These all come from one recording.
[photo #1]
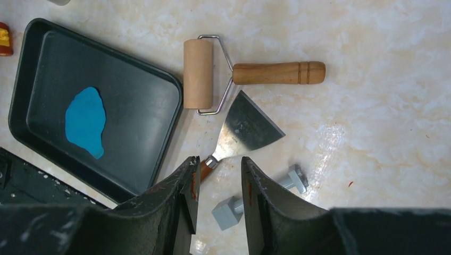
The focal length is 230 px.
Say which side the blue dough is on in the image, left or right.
Left
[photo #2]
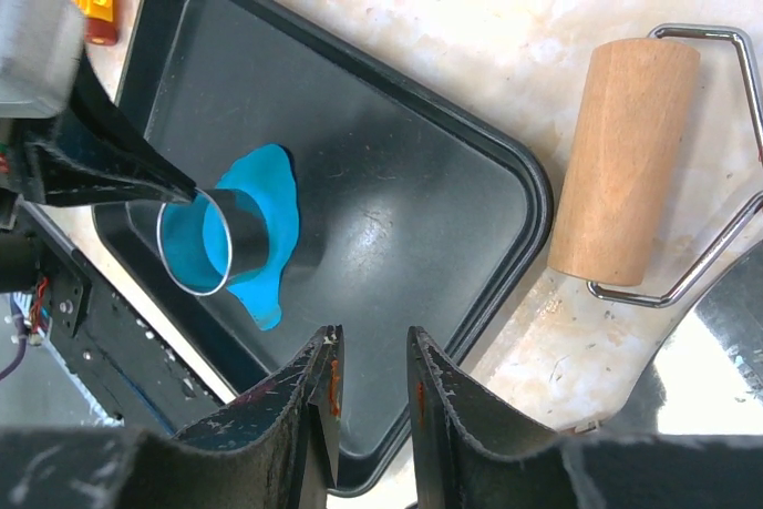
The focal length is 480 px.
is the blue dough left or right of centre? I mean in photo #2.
Left
